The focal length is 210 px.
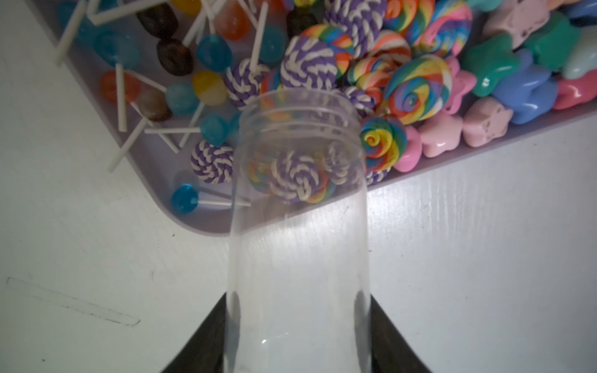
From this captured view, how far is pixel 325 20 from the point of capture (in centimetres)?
9.1

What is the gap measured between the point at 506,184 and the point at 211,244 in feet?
0.67

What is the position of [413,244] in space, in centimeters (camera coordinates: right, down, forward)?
(8.6, 4.1, 15.6)

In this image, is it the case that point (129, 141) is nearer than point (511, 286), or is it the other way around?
point (129, 141)

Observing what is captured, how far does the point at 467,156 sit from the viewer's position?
0.12 m

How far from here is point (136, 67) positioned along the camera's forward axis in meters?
0.10

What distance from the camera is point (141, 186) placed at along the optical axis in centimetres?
12.7

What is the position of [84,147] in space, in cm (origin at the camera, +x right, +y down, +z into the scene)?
(-11.9, -2.0, 11.6)

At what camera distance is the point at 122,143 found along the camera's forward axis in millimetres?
107

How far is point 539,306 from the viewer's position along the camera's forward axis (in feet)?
0.63

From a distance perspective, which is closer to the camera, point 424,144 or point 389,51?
point 389,51

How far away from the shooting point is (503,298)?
0.607 ft

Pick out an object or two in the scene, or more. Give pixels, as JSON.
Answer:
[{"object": "clear jar", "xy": [298, 233]}]

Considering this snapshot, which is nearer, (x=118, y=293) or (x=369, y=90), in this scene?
(x=369, y=90)

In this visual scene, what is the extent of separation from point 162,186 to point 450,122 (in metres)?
0.16

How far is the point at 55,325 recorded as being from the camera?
0.17 m

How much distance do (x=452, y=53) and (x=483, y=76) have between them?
0.02 meters

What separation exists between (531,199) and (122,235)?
11.12 inches
